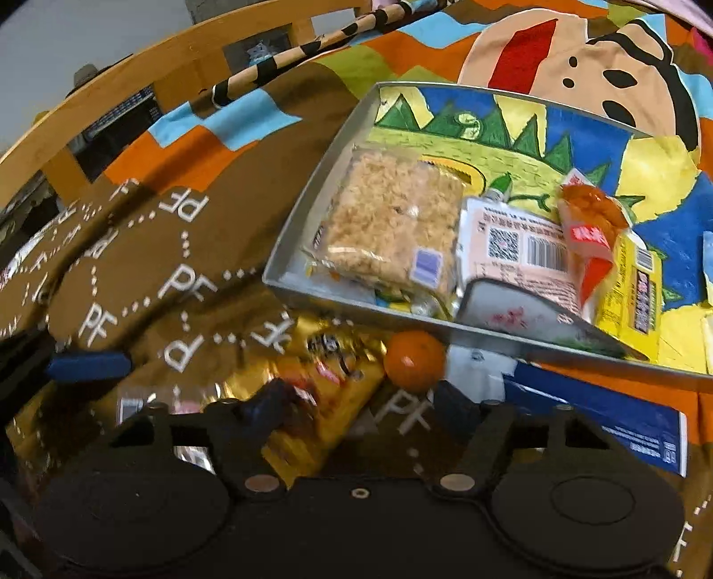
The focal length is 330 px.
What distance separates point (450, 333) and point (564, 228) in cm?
9.0

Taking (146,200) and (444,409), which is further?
(146,200)

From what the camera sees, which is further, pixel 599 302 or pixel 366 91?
pixel 366 91

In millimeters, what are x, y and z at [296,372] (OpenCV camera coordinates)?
(-34, 34, 169)

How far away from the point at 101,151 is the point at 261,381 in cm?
203.0

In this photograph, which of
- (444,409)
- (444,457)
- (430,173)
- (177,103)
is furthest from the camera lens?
(177,103)

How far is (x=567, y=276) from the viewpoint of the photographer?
0.632 feet

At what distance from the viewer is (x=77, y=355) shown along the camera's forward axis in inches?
5.57

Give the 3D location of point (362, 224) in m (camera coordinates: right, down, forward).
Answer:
(0.001, -0.047, 0.186)

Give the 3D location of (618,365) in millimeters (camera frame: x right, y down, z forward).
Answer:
(139, 32, 138)

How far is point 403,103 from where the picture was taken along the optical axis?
29.8 cm

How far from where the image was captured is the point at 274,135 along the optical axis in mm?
249

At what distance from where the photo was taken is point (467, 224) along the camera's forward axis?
0.646ft

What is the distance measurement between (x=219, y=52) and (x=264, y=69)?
113mm

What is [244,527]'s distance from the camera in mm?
44

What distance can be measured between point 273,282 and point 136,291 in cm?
9.7

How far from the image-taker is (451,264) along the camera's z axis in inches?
7.09

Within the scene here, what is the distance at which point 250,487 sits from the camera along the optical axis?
0.176 feet

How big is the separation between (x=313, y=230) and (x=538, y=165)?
206 millimetres

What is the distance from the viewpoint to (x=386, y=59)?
315mm

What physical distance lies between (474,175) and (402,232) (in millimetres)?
119

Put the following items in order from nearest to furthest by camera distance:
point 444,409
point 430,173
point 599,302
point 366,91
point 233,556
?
point 233,556 → point 444,409 → point 599,302 → point 430,173 → point 366,91

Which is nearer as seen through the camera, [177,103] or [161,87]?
[161,87]
